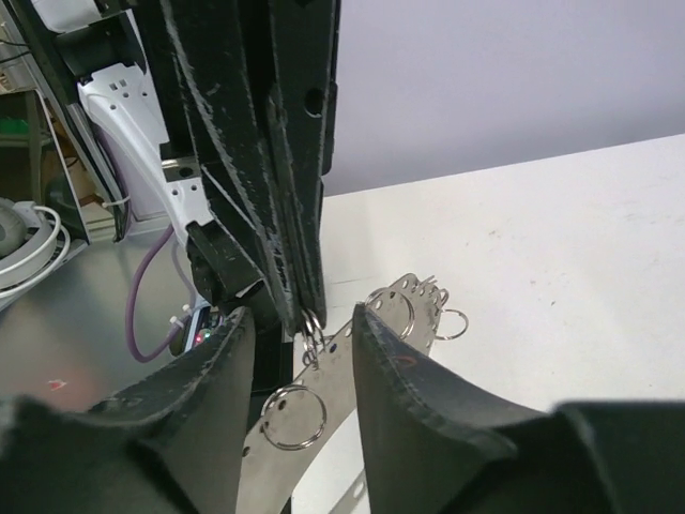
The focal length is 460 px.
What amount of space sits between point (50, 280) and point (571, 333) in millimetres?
691

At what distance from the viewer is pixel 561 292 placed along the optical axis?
0.496 meters

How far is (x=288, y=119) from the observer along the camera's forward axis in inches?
5.88

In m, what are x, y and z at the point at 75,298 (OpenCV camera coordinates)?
(-0.376, 0.058, 0.620)

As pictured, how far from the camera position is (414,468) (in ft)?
0.206

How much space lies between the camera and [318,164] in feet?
0.507

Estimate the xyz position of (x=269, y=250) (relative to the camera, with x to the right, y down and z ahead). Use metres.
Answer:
(-0.025, -0.002, 0.155)

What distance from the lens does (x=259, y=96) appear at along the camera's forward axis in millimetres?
146

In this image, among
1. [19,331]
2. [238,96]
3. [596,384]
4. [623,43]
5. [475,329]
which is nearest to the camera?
[238,96]

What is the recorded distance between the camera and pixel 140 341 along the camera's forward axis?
0.533m

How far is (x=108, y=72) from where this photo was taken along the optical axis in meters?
0.435

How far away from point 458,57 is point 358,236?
30.3 centimetres

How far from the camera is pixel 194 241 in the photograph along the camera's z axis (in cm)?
42.8

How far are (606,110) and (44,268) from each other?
0.888m

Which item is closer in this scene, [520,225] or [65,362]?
[65,362]

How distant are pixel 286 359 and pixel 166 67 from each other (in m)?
0.336
